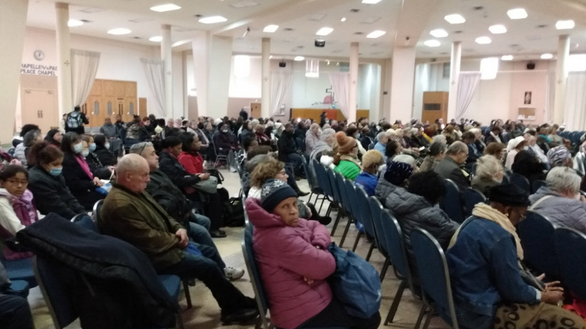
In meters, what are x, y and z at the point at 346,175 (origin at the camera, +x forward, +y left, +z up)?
(5.04, -0.61, -0.12)

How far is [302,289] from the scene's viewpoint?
7.04 ft

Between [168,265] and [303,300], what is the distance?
0.97 m

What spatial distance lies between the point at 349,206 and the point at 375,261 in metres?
0.58

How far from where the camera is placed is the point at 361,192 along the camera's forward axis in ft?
11.7

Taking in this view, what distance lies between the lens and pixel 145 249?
2.59 m

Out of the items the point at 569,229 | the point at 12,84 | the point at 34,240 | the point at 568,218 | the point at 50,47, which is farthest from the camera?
the point at 50,47

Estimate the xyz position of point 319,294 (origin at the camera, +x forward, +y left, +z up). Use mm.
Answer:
(2166, -133, -641)

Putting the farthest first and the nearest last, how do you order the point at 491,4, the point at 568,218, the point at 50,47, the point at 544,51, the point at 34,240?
the point at 544,51
the point at 50,47
the point at 491,4
the point at 568,218
the point at 34,240

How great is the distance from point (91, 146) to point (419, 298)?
15.1 feet

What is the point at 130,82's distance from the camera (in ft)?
57.2

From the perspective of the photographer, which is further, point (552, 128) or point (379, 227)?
point (552, 128)

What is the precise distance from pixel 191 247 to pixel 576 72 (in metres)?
17.1

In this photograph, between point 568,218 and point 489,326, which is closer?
point 489,326

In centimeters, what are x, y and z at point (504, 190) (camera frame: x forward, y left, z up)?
(234, -113, -14)

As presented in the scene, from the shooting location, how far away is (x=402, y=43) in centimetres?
1552

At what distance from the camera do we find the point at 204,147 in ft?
32.6

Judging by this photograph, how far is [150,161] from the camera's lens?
367cm

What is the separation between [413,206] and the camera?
2.74m

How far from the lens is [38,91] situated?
14320 mm

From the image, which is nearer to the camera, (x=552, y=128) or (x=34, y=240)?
(x=34, y=240)

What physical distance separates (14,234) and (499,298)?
279 cm

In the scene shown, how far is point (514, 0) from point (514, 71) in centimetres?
1186
